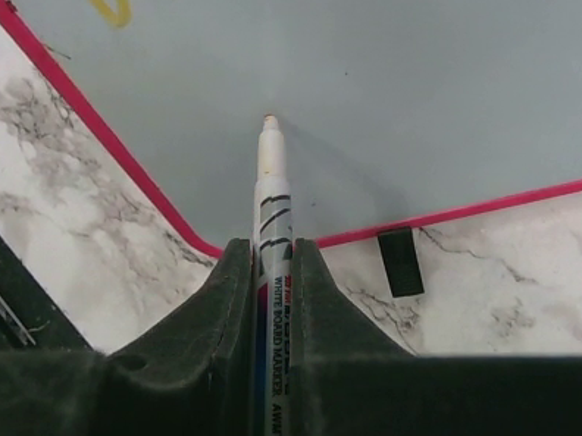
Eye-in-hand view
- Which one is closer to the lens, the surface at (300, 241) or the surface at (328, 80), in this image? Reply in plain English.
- Of the surface at (300, 241) and the surface at (328, 80), the lower depth value goes to the surface at (300, 241).
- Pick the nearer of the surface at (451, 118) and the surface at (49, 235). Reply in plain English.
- Between the surface at (451, 118) and the surface at (49, 235), the lens is nearest to the surface at (451, 118).
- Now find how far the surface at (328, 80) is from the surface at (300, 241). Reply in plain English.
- Between the surface at (300, 241) and the surface at (328, 80), the distance is 60 mm.
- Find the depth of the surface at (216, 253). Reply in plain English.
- The range from the camera to the surface at (216, 253) is 244 mm.
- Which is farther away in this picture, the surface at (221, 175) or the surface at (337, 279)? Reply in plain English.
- Comparing how far the surface at (221, 175) and the surface at (337, 279) are from the camera, the farther is the surface at (337, 279).
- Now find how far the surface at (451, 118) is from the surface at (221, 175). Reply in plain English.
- Taking depth into account, the surface at (221, 175) and the surface at (451, 118) are 83 mm apart.
